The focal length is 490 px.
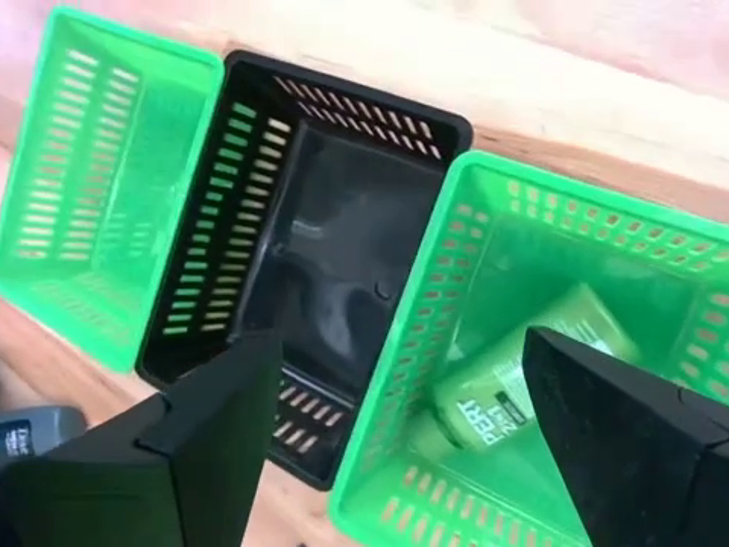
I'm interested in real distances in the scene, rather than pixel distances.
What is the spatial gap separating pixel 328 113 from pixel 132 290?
6.48 inches

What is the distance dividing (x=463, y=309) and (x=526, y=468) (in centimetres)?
7.6

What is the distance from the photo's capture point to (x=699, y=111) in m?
0.193

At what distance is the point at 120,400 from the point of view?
0.310 meters

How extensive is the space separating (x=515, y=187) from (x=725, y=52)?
10.3cm

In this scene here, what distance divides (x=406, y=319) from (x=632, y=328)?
9.8 cm

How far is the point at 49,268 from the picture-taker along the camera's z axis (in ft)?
0.945

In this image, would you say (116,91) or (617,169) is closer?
(617,169)

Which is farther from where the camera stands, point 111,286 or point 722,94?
point 111,286

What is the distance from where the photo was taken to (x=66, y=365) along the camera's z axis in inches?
12.85

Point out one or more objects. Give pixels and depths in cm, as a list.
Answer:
- green mini bottle (512, 386): 19.4 cm

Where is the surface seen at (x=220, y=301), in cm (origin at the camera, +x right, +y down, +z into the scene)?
(-7.5, 1.5, 25.9)

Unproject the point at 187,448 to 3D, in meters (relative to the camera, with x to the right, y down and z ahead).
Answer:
(-0.022, 0.022, 0.062)

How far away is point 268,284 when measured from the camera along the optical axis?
0.870 feet

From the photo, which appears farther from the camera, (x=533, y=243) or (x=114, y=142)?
(x=114, y=142)

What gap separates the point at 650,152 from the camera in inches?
7.86

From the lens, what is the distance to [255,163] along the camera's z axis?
0.242m

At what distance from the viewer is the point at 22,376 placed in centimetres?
34.3
